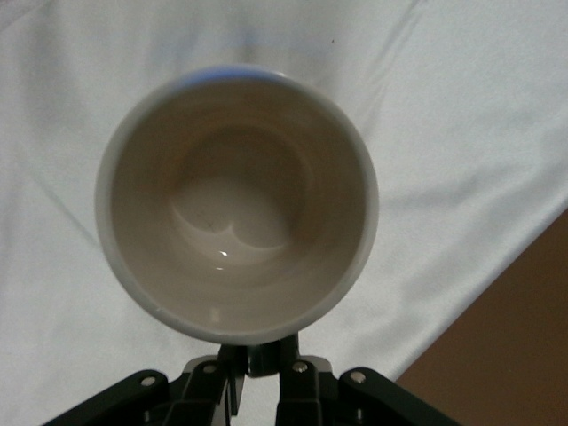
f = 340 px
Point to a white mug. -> 235,200
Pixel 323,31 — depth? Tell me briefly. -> Looking through the camera, pixel 323,31 is about 202 mm away.
